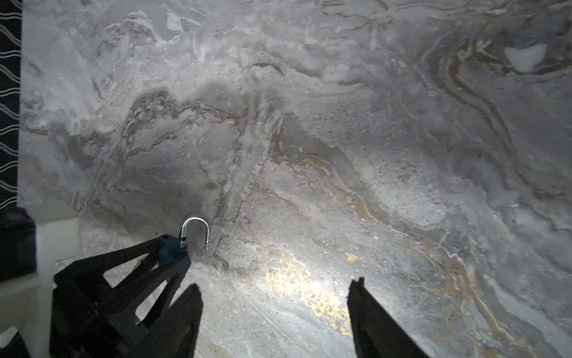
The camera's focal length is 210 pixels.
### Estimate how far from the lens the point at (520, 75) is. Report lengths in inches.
6.2

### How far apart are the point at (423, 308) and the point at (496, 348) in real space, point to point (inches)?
1.9

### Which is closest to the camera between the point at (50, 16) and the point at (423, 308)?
point at (423, 308)

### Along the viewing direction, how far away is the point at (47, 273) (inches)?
4.8

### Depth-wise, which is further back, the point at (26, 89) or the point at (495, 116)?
point at (26, 89)

